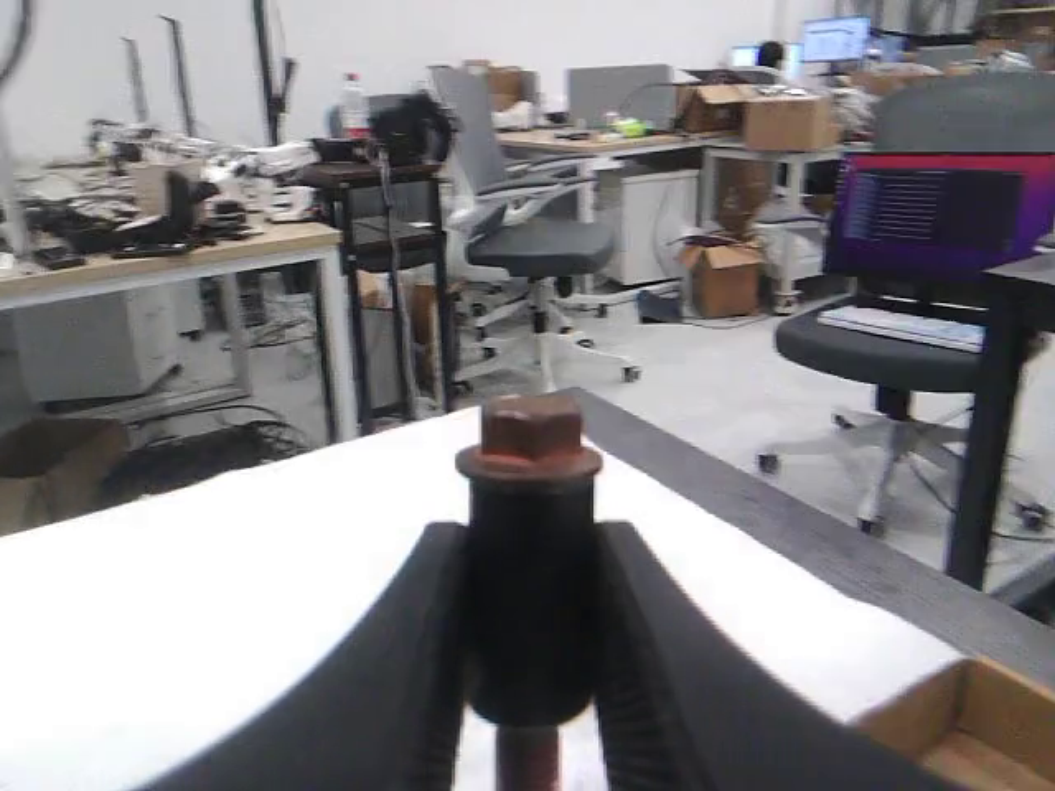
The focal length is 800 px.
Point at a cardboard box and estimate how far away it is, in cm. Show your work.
Position in the image: (785, 122)
Endpoints: (745, 122), (833, 122)
Span in the image = 833 − 745 = 88 px
Physical span ≈ 34.9 cm
Distance = focal length × physical span ÷ span in the image = 800 × 34.9 ÷ 88 = 317.3 cm
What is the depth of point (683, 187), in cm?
377.4
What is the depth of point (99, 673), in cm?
47.1
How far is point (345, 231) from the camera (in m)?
2.02
